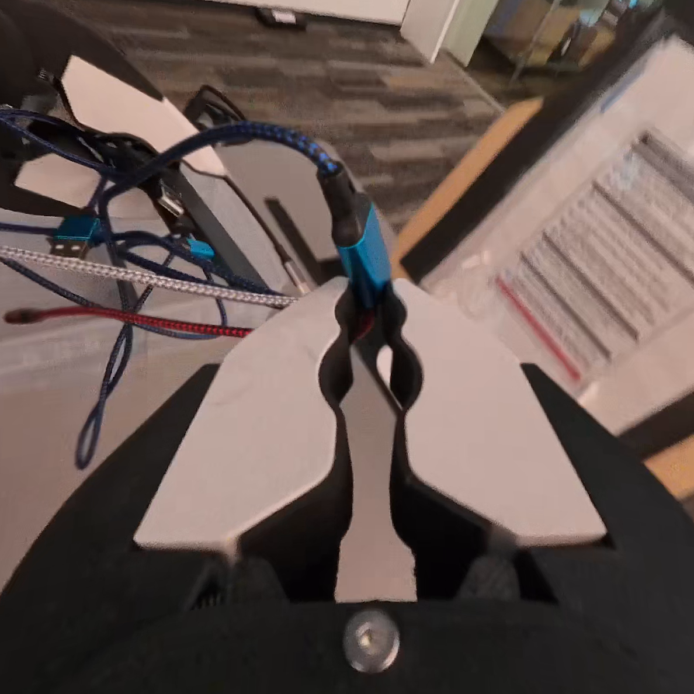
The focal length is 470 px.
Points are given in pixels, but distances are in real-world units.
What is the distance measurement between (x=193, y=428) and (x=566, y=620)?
62 millimetres

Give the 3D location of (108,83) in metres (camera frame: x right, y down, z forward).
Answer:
(-0.107, -0.121, 0.213)

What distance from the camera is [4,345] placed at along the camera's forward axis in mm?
397

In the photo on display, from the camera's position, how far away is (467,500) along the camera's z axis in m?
0.07

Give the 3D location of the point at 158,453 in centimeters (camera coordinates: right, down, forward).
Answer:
(-3.0, 1.7, 8.0)

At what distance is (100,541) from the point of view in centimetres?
6.8

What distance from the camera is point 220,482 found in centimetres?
7.5

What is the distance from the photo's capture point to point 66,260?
18.5cm

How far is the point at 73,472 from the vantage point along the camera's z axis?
1.472ft

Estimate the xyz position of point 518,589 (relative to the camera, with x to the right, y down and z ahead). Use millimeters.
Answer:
(23, 31, 62)

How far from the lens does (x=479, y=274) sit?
442 mm

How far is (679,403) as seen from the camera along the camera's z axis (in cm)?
33.7

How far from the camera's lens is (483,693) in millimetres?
48
